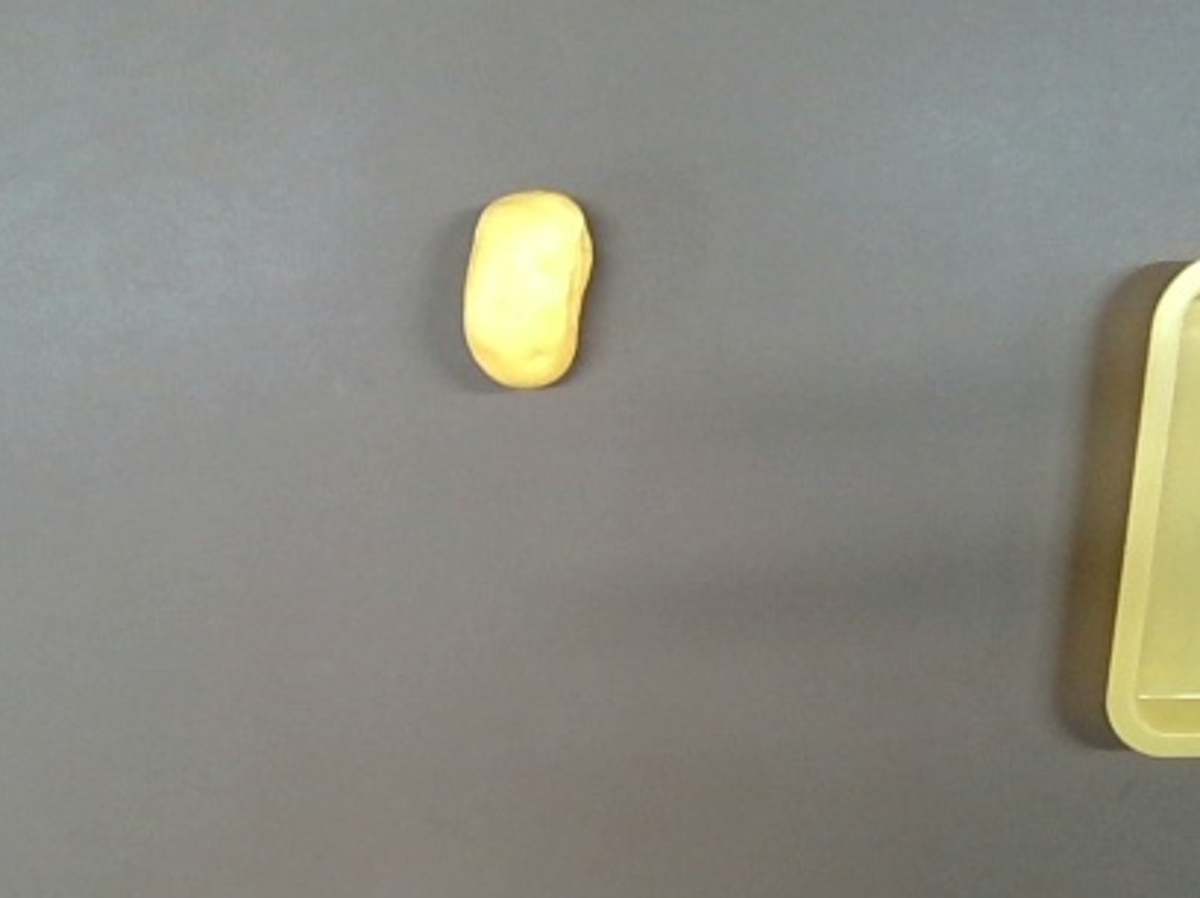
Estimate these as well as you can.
The estimated width of the potato at column 529, row 259 is 5 cm.
The true length of the potato at column 529, row 259, not its pixel size, is 9 cm.
From the lens, the potato at column 529, row 259 is about 51 cm away.
